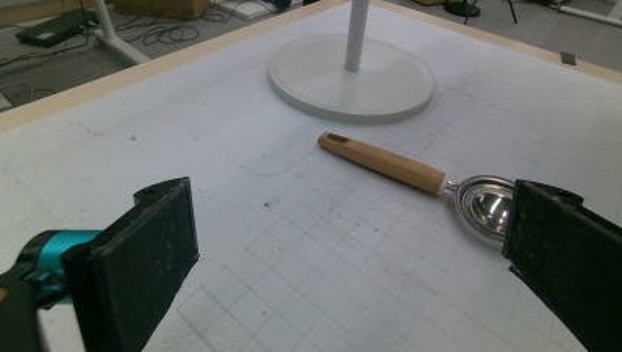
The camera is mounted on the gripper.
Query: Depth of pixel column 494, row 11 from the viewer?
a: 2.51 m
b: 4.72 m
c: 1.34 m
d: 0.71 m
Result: a
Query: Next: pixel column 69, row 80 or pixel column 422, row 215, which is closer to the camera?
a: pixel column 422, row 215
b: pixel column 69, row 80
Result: a
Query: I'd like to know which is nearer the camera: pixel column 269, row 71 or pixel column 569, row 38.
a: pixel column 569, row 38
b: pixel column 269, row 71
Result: b
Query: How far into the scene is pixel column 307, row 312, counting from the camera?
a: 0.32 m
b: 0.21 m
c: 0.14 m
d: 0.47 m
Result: b
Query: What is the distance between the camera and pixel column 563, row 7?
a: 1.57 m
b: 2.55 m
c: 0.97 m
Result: b
